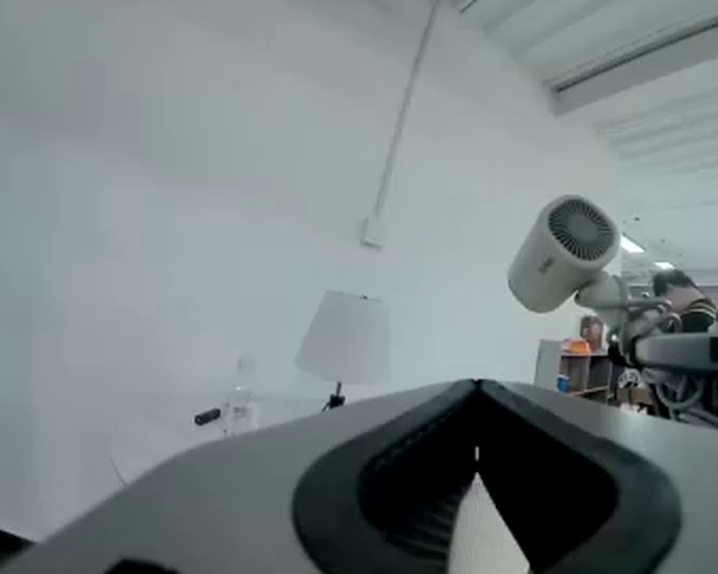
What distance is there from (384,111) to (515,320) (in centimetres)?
113.9

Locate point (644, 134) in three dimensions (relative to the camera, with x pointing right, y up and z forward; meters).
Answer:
(2.111, 1.138, 1.571)

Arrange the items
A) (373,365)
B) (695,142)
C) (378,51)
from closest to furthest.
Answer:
(373,365), (378,51), (695,142)

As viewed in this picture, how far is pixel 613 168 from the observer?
184.3 centimetres

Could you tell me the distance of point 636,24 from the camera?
0.861 metres

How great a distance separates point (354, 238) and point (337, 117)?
45.2 cm

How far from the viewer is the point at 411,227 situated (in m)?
1.224

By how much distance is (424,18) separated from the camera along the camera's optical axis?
47.47 inches

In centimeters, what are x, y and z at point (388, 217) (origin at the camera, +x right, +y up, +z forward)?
(10.4, 26.0, 118.9)

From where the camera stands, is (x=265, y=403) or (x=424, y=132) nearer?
(x=265, y=403)

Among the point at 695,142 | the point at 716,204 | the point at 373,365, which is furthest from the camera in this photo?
the point at 716,204

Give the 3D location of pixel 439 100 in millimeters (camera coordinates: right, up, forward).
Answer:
(317, 834, 1246)

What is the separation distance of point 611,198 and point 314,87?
218.7 cm

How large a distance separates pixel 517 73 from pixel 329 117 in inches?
48.97

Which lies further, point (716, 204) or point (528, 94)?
point (716, 204)

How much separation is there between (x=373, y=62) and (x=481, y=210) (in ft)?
2.653

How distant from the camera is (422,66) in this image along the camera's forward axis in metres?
1.210

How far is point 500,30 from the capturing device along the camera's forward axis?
130.5cm

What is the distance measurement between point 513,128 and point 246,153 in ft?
4.303

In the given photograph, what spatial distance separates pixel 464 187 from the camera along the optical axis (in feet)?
4.286

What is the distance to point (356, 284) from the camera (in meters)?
1.158

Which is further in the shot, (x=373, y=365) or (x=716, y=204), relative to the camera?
(x=716, y=204)

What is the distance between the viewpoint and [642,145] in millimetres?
1681
